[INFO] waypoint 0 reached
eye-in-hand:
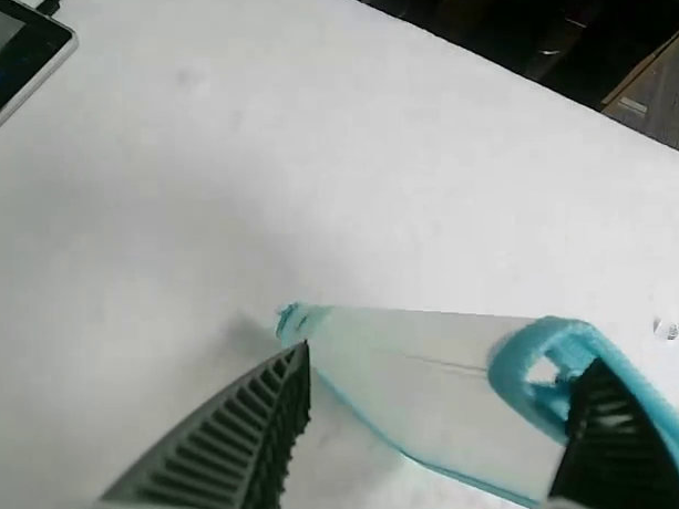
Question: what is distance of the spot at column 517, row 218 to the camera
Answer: approximately 383mm

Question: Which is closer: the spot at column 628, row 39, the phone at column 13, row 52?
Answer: the phone at column 13, row 52

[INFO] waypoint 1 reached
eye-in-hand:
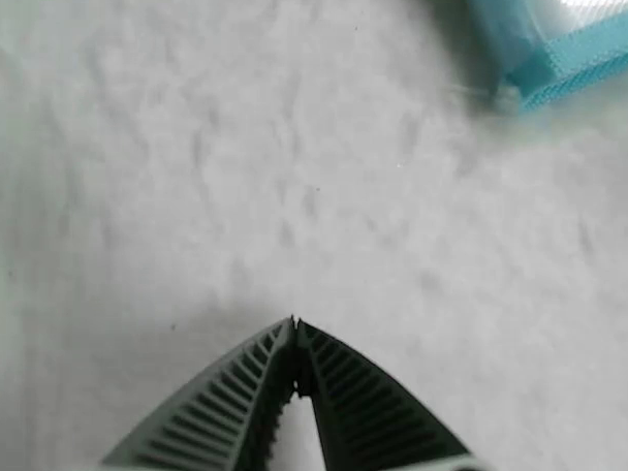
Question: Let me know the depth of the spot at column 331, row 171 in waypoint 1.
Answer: approximately 147mm

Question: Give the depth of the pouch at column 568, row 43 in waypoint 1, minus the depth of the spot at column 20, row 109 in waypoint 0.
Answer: -221mm

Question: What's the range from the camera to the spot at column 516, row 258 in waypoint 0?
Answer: approximately 373mm

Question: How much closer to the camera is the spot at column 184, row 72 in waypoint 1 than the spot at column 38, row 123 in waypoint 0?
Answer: 198mm

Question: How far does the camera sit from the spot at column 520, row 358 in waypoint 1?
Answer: approximately 135mm

